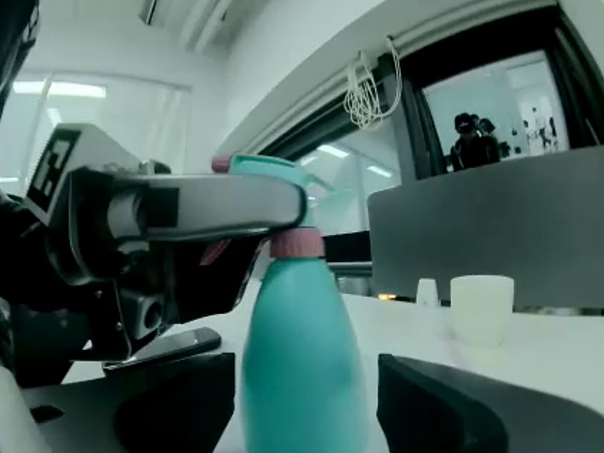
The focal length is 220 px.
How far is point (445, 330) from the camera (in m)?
0.276
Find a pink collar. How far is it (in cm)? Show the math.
Location: (299, 244)
Edges: (272, 242), (324, 242)
Span in pixels = 324 - 272 = 52 px
Physical span ≈ 2.6 cm
Distance from the camera = focal length · physical span / span in pixels = 220 · 2.6 / 52 = 11.0 cm
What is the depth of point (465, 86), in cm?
78.8
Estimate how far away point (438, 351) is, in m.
0.225
